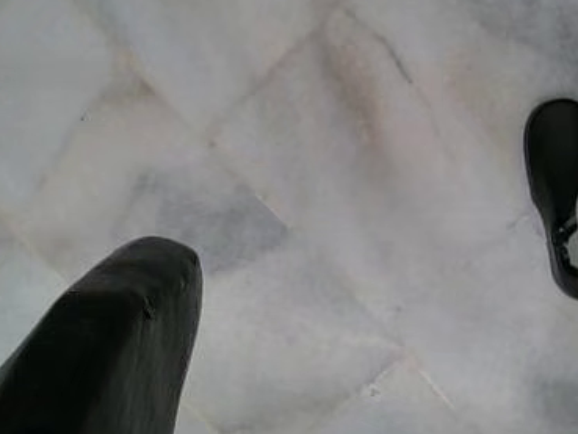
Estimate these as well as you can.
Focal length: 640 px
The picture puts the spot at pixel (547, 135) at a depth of 22.2 inches.
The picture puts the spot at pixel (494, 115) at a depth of 23.3 inches.
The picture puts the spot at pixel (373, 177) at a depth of 25.1 inches.
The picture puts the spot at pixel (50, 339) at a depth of 2.7 inches.
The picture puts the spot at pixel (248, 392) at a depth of 28.8 inches.
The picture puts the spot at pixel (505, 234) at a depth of 24.1 inches.
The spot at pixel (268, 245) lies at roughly 27.0 inches from the camera.
